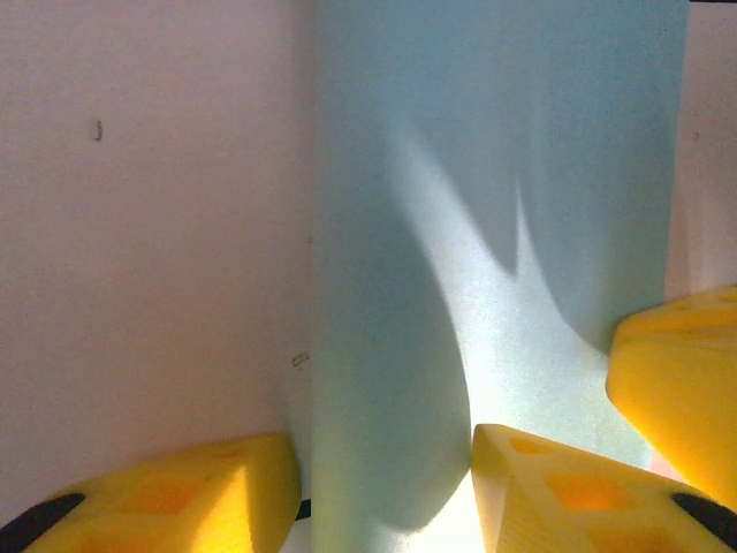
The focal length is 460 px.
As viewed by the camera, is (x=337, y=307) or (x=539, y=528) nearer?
(x=539, y=528)

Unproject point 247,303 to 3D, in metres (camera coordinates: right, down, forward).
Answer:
(-0.021, 0.004, 0.079)

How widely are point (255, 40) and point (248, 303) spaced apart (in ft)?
0.142

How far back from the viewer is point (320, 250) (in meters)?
0.080

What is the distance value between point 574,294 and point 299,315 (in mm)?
59

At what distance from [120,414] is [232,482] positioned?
0.080ft

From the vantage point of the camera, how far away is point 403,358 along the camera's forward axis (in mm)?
86

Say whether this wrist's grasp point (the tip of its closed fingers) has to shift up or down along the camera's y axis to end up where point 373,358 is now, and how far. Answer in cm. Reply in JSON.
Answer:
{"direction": "up", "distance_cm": 1.9}

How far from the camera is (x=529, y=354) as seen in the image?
0.096 m

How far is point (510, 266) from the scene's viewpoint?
92 millimetres

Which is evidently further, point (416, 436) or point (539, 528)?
point (416, 436)

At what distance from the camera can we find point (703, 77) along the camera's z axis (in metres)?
0.101

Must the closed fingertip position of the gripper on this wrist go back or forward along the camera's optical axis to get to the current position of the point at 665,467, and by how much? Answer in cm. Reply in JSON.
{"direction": "forward", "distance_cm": 2.0}

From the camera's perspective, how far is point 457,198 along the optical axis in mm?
86

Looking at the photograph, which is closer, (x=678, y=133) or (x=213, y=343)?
(x=213, y=343)

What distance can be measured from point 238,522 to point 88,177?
5.8 cm

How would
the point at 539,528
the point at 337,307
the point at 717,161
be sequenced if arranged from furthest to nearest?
the point at 717,161 → the point at 337,307 → the point at 539,528

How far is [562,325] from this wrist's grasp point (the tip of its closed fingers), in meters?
0.048

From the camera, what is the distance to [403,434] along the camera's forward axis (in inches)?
3.47

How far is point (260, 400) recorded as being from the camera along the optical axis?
8.3cm

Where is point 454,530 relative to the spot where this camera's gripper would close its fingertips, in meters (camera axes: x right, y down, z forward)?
(0.017, 0.019, 0.001)

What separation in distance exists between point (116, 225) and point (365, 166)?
0.042 meters

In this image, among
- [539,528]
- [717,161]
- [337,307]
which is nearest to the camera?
[539,528]

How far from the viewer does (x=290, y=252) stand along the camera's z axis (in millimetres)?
79

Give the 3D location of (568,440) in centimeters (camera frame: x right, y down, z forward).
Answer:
(4.6, 3.7, 10.3)

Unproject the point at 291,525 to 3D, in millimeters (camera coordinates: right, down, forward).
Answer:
(-14, 47, 86)
